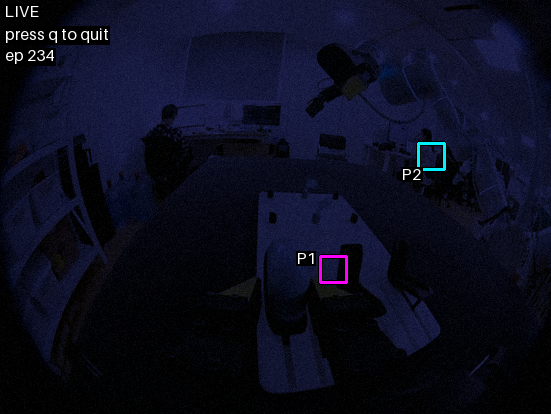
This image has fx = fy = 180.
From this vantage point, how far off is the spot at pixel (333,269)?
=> About 17.3 cm
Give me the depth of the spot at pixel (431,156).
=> About 174.8 cm
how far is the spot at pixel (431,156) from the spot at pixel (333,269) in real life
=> About 260.6 cm
